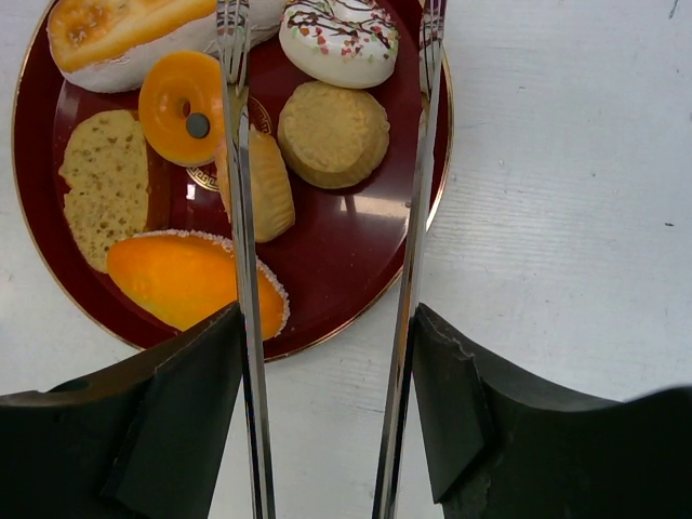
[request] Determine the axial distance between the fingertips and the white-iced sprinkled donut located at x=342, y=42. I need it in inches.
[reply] Approximately 6 inches.
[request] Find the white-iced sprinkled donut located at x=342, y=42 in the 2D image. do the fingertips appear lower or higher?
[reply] Lower.
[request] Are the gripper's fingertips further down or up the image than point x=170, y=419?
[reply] Up.
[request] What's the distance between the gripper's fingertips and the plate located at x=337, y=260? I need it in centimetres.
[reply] Approximately 13 centimetres.
